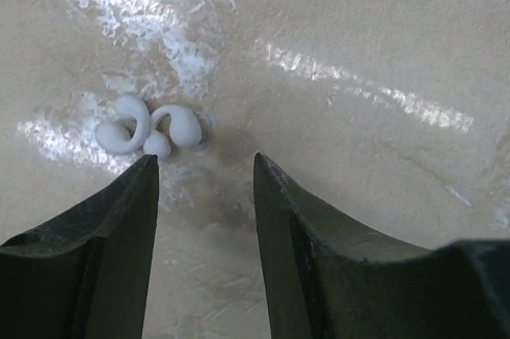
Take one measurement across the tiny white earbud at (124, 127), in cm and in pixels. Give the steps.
True span ~ 2.7 cm
Edge pixels: (107, 152), (144, 102)
Span in the image = sqrt((144 - 107)**2 + (152 - 102)**2) = 62 px
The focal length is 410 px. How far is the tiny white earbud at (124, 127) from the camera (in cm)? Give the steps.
Depth = focal length * true span / span in the image = 410 * 2.7 / 62 = 17.9 cm
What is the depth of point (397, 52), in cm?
17.5
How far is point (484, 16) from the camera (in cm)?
16.9
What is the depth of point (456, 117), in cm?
17.2
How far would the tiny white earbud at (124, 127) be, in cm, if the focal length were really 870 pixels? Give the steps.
Depth = focal length * true span / span in the image = 870 * 2.7 / 62 = 37.9 cm
